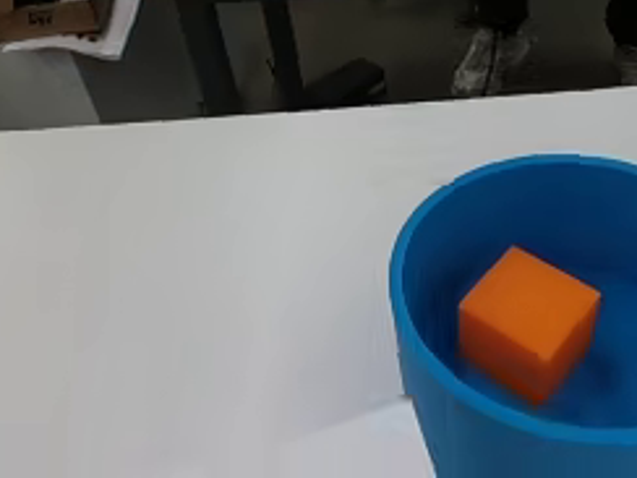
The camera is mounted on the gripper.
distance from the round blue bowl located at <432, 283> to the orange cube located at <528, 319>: 2.1 inches.
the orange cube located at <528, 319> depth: 16.0 inches.
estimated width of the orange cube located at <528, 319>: 2.8 inches.
